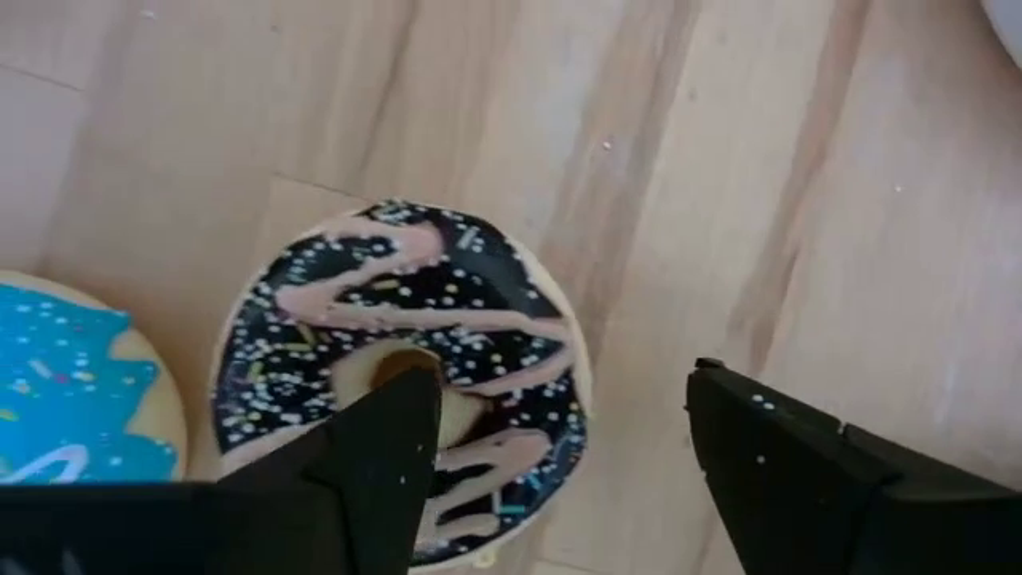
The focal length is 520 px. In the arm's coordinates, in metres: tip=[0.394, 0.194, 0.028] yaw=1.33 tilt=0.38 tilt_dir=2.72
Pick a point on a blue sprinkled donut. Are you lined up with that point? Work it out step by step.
Blue sprinkled donut: pixel (64, 406)
Where the gripper would land: (564, 378)
Error right in the image ≈ -0.098 m
Error up in the image ≈ -0.004 m
Image right, in the arm's axes = (cos(yaw), sin(yaw)) = (cos(1.33), sin(1.33)) = (0.238, 0.971)
Image up, in the arm's axes = (-sin(yaw), cos(yaw)) = (-0.971, 0.238)
Move = error right × image right + error up × image up = -0.098 × (0.238, 0.971) + (-0.004) × (-0.971, 0.238) = (-0.019, -0.096) m
Goal = tip + move = (0.394, 0.194) + (-0.019, -0.096) = (0.375, 0.098) m
Length of the move = √((-0.019)² + (-0.096)²) = 0.098 m
Lined up (within 0.02 m)? 0.098 ≥ 0.02, so no
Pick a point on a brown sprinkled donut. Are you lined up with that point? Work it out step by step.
Brown sprinkled donut: pixel (455, 296)
Where the gripper would land: (564, 378)
Error right in the image ≈ -0.022 m
Error up in the image ≈ 0.017 m
Image right, in the arm's axes = (cos(yaw), sin(yaw)) = (cos(1.33), sin(1.33)) = (0.238, 0.971)
Image up, in the arm's axes = (-sin(yaw), cos(yaw)) = (-0.971, 0.238)
Move = error right × image right + error up × image up = -0.022 × (0.238, 0.971) + 0.017 × (-0.971, 0.238) = (-0.022, -0.017) m
Goal = tip + move = (0.394, 0.194) + (-0.022, -0.017) = (0.372, 0.177) m
Length of the move = √((-0.022)² + (-0.017)²) = 0.028 m
Lined up (within 0.02 m)? 0.028 ≥ 0.02, so no
